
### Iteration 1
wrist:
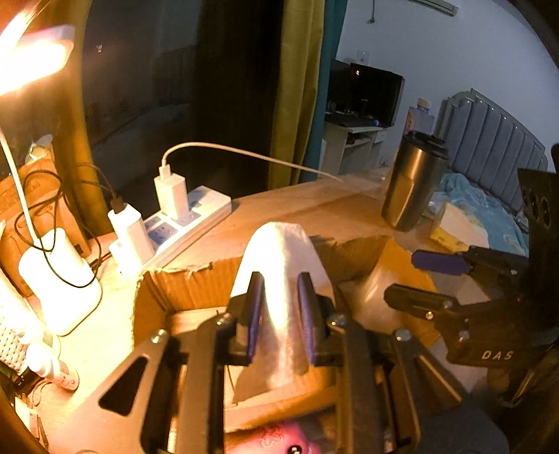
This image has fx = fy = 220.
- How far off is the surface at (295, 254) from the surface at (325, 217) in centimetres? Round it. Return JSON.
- {"estimate_cm": 23}

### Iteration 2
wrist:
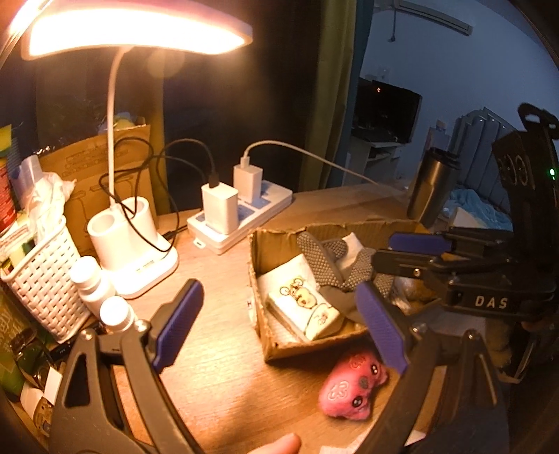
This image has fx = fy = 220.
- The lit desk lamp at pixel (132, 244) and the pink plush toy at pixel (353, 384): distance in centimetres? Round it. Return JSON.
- {"estimate_cm": 27}
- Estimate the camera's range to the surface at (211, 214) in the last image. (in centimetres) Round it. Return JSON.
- {"estimate_cm": 27}
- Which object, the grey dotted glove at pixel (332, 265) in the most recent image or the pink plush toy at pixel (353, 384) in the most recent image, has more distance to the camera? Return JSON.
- {"estimate": "grey dotted glove"}

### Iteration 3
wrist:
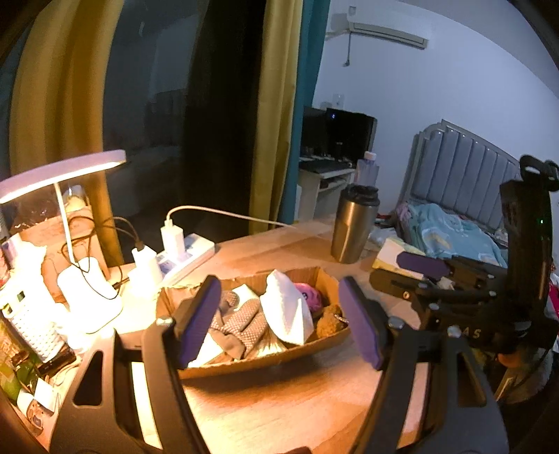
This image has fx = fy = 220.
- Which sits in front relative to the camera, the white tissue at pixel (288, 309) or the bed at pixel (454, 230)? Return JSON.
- {"estimate": "white tissue"}
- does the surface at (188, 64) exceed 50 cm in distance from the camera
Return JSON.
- {"estimate": true}
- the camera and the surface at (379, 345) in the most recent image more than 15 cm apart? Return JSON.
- {"estimate": false}
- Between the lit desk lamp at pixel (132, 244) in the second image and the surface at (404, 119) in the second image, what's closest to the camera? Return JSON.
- {"estimate": "lit desk lamp at pixel (132, 244) in the second image"}
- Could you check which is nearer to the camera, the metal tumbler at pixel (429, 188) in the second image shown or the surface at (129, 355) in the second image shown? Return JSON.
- {"estimate": "surface at (129, 355) in the second image shown"}
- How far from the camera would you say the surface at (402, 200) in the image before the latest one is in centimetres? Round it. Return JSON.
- {"estimate_cm": 48}
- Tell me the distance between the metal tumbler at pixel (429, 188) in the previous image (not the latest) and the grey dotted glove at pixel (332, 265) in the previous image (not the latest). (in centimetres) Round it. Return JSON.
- {"estimate_cm": 30}
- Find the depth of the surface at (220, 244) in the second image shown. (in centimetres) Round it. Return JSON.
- {"estimate_cm": 27}
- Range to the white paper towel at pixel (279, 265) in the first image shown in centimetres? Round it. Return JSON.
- {"estimate_cm": 12}
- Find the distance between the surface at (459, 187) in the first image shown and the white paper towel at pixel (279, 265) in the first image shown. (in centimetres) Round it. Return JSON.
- {"estimate_cm": 170}
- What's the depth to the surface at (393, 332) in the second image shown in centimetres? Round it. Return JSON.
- {"estimate_cm": 7}
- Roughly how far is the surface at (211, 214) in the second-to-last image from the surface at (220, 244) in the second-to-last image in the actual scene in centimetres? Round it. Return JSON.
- {"estimate_cm": 4}
